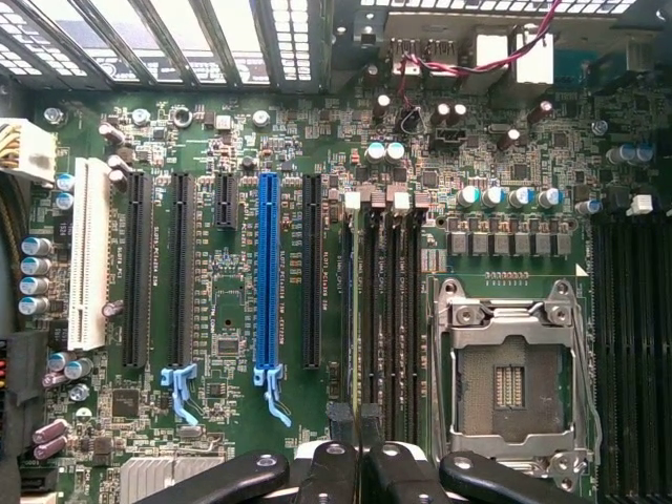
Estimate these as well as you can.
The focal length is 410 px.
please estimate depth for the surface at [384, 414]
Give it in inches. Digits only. 7.7
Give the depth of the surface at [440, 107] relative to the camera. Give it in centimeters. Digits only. 19.7
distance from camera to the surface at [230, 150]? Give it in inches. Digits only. 8.0
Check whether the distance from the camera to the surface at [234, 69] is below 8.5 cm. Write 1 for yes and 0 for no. 0
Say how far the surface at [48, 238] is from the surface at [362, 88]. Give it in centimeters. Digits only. 17.0
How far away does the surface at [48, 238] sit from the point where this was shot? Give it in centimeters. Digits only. 19.7
